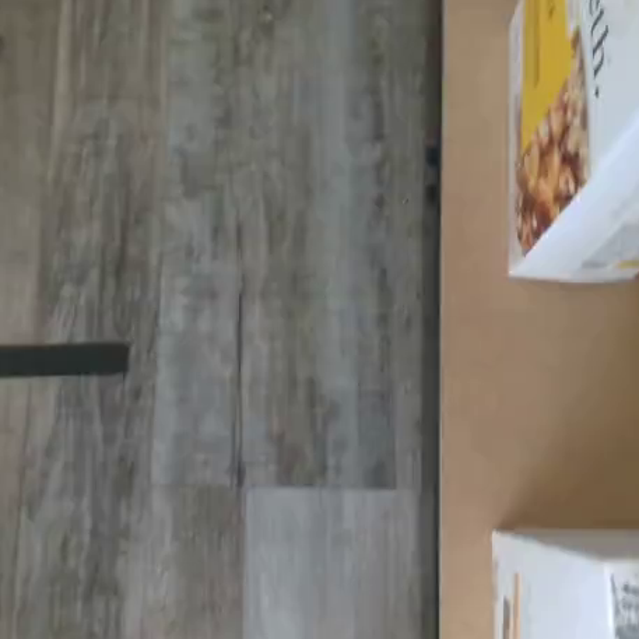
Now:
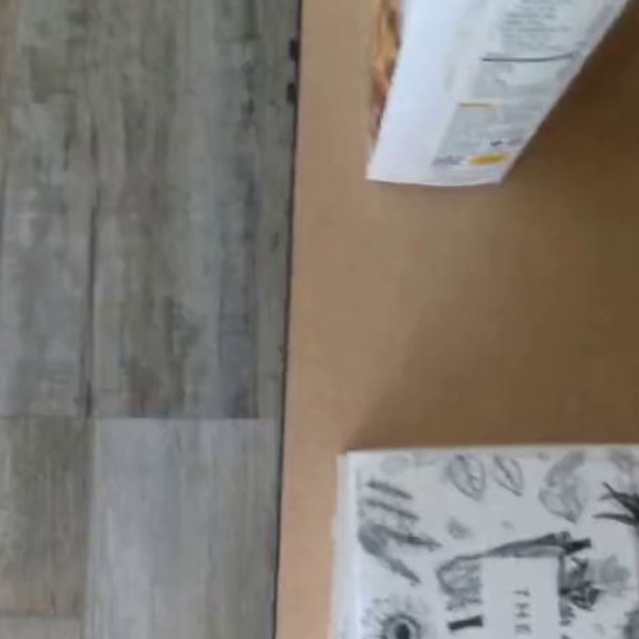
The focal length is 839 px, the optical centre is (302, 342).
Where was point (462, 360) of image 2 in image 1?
[604, 441]
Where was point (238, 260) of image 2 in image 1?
[373, 341]
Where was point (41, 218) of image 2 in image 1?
[193, 304]
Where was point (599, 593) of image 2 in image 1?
out of view
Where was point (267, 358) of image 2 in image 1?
[402, 432]
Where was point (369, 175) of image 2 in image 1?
[512, 271]
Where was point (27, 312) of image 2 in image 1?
[182, 390]
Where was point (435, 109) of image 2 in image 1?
[599, 230]
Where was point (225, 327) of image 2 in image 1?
[363, 403]
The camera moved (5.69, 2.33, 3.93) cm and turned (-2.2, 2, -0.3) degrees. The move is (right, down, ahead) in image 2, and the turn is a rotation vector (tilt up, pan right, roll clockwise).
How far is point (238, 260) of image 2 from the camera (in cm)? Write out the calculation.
Same point in image 1: (373, 341)
Lens distortion: small
Without the rotation = (373, 341) rotated by (2.2, -2, 0.3) degrees = (344, 309)
Shift in x = 344 − 238 = 106 px
Pixels from centre = 344 − 302 = 42 px
Depth = (focal length × move right − pixels from centre × move ahead) / shift = (839 × 5.69 − 42 × 3.93) / 106 = (4773.91 − 165.06) / 106 = 4608.85 / 106 = 43.5 cm
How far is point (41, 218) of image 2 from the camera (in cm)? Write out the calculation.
Same point in image 1: (193, 304)
Lens distortion: small
Without the rotation = (193, 304) rotated by (2.2, -2, 0.3) degrees = (163, 271)
Shift in x = 163 − 41 = 122 px
Pixels from centre = 163 − 302 = -139 px
Depth = (focal length × move right − pixels from centre × move ahead) / shift = (839 × 5.69 − (-139) × 3.93) / 122 = (4773.91 − (-546.27)) / 122 = 5320.18 / 122 = 43.6 cm
